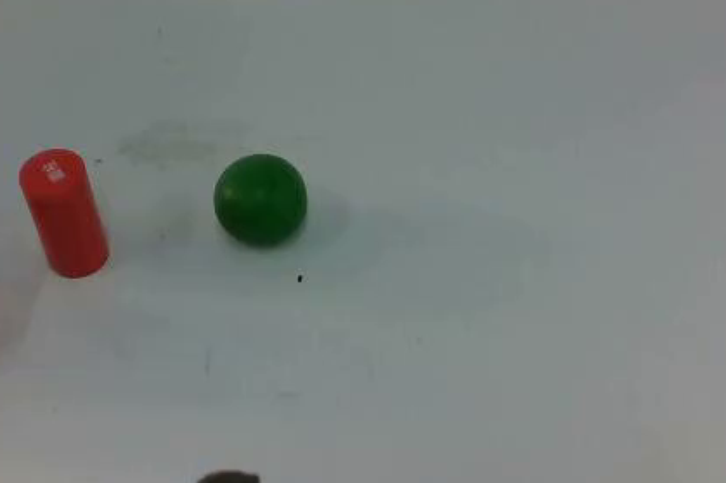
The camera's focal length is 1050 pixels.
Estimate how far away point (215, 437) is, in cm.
44.2
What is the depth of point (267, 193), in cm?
48.4
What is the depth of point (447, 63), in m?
0.594
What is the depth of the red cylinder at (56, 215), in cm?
44.8
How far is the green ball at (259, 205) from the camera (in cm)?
49.1
